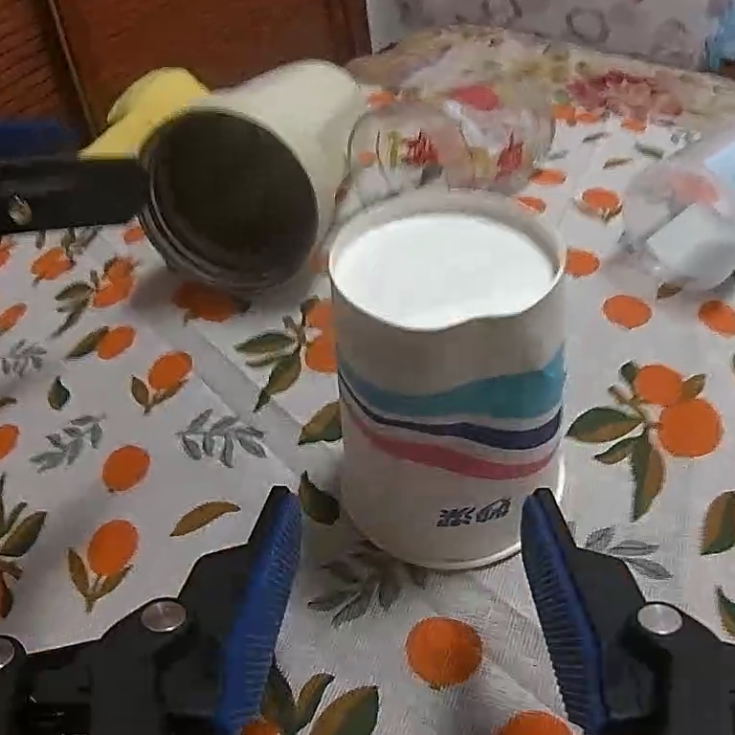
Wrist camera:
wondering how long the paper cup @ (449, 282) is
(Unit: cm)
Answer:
about 10.3 cm
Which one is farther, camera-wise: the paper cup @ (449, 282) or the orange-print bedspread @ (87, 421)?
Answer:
the orange-print bedspread
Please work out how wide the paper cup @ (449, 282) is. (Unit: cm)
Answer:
about 5.1 cm
